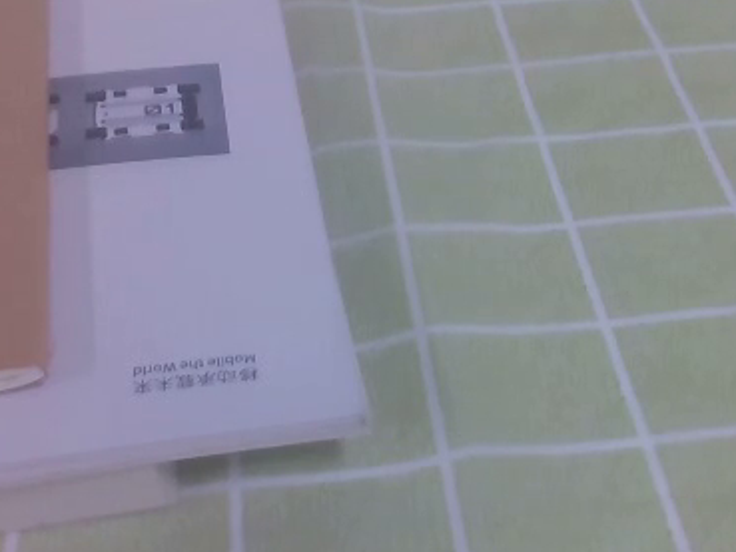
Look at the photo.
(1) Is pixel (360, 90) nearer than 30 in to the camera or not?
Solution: yes
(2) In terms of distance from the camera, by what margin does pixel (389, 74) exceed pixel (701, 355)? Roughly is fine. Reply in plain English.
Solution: Estimated 4 in.
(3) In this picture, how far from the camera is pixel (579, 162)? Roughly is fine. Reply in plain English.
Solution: Roughly 17 in from the viewpoint.
